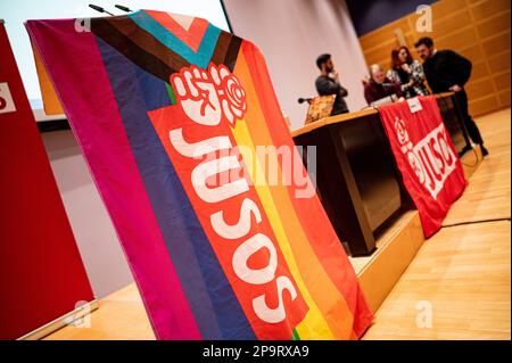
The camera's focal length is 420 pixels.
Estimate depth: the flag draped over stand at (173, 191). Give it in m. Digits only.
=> 1.69
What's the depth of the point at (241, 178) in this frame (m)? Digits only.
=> 1.90
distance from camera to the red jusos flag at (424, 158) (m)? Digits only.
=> 3.52
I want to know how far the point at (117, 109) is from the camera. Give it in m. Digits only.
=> 1.62
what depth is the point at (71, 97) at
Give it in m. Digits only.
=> 1.53
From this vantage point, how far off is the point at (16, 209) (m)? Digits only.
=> 2.85
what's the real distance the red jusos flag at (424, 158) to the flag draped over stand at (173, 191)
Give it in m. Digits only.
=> 2.55
